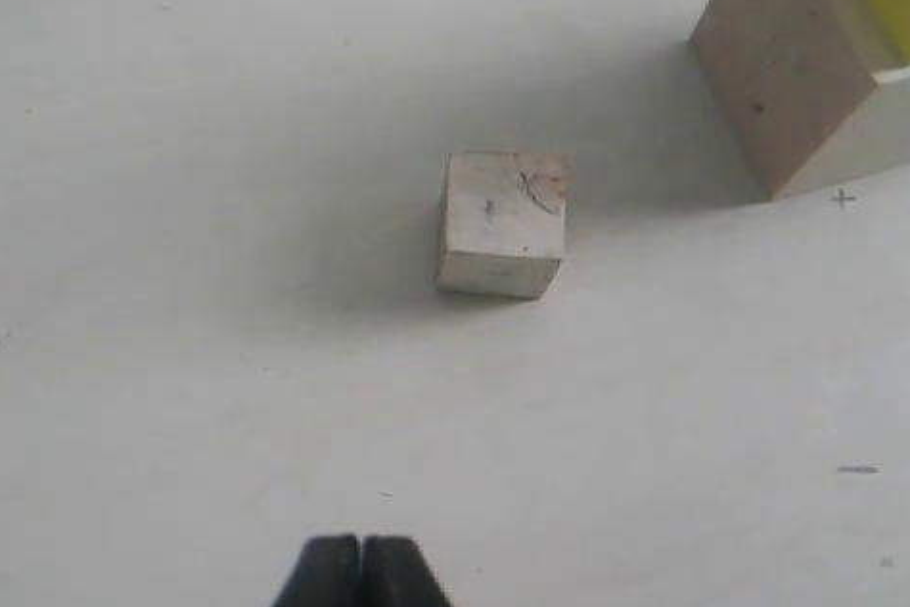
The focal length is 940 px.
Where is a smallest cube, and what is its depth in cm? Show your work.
Pixel: (500, 224)
Edge pixels: (498, 295), (505, 152)
Apparent span = √((505 − 498)² + (295 − 152)²) = 143 px
Actual span ≈ 5.1 cm
Distance from the camera = focal length × actual span ÷ apparent span = 940 × 5.1 ÷ 143 = 33.5 cm
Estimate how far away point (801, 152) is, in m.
0.336
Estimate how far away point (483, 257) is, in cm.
31.8
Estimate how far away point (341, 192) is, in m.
0.366
